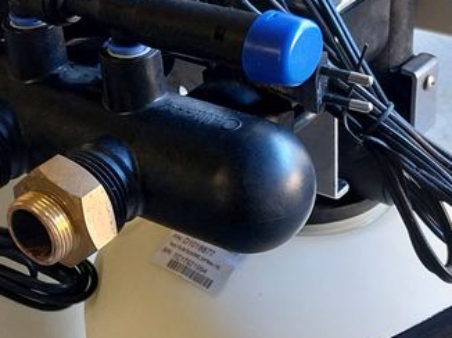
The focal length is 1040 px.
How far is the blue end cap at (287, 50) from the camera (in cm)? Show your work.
Edge pixels: (241, 50), (323, 50)
Physical size ≈ 2.9 cm
Apparent size = 323 - 241 = 82 px
Distance from the camera = focal length × physical size / apparent size = 1040 × 2.9 / 82 = 36.8 cm
